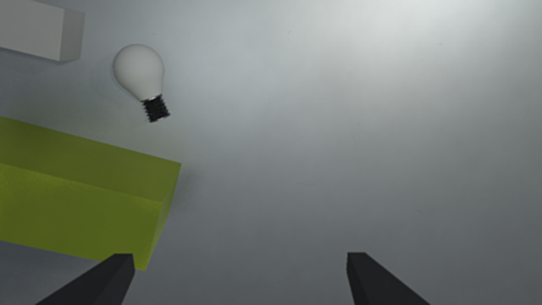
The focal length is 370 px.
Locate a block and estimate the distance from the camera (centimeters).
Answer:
[81, 194], 22.0 centimeters

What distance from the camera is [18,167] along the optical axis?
0.699 ft

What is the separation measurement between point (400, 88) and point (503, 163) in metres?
0.119

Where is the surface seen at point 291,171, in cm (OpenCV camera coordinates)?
(1.7, 1.6, 30.9)

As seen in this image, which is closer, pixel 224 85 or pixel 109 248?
pixel 109 248

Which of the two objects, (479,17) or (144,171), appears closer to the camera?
(144,171)

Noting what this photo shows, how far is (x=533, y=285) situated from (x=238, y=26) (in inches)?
14.61

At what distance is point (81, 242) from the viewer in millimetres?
229

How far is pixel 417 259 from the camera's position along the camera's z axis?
34.3cm

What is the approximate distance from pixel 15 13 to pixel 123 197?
0.134m

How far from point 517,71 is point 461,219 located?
0.135 meters

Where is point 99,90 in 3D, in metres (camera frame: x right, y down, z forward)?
(-0.130, -0.047, 0.278)

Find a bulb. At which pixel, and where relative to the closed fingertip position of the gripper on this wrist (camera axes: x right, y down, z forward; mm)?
[142, 78], offset (-76, -85, 128)

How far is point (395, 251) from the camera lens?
33.9cm

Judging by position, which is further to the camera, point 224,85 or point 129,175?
point 224,85

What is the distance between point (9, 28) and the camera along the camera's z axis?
0.760 ft

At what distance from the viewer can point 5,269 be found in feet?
1.031

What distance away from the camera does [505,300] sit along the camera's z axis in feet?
1.196

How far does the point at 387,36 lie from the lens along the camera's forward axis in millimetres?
283
